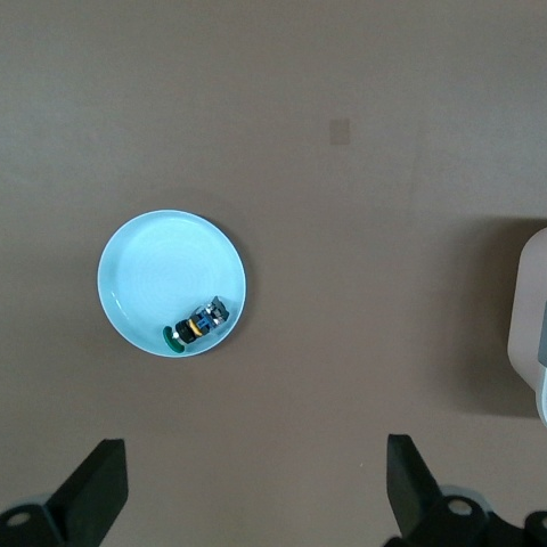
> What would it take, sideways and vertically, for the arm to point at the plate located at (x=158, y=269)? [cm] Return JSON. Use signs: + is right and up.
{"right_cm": -15.2, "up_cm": 3.9}
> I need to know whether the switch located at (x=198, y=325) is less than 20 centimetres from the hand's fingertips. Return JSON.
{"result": false}
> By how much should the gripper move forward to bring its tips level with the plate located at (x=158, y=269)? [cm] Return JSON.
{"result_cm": 39.6}
